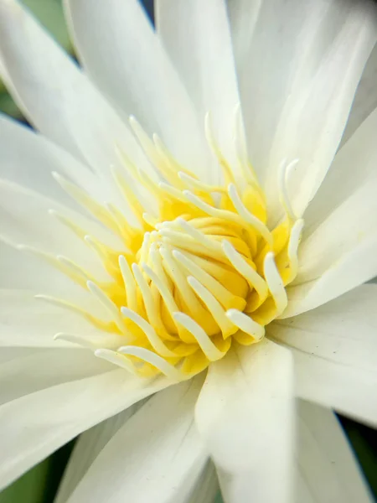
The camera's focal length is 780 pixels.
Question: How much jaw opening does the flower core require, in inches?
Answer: Approx. 1.5 inches

